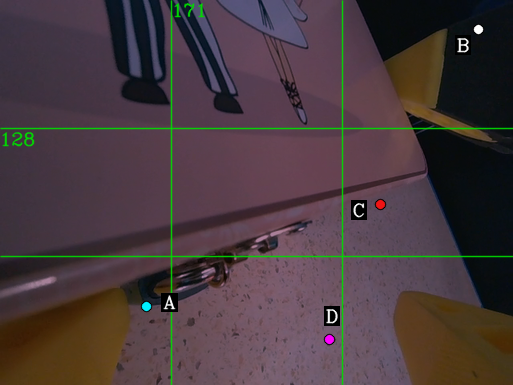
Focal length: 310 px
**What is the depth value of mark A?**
0.115 m, roughly.

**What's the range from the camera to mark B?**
The camera is 0.132 m from mark B.

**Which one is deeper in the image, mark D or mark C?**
Mark C is deeper.

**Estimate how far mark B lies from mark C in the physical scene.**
0.219 m or so.

